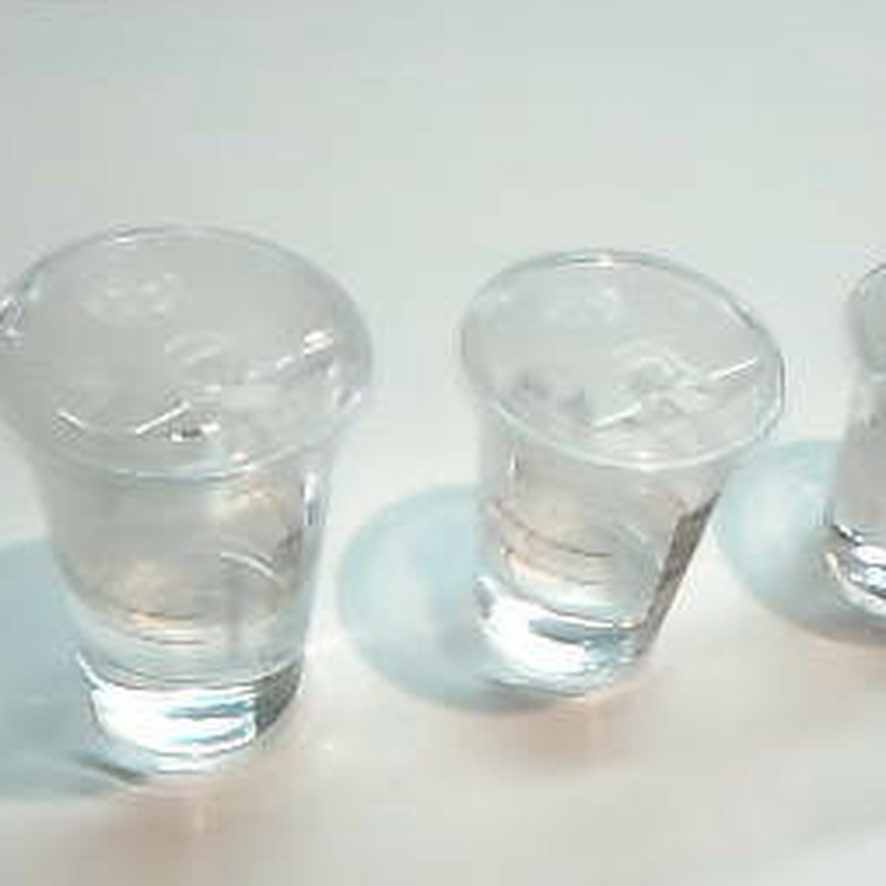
Whats the length of the medium coffee cup
Answer in metres. Just the number.
Answer: 0.135
Determine the physical width of the medium coffee cup. Answer in metres. Just the number.
Answer: 0.076
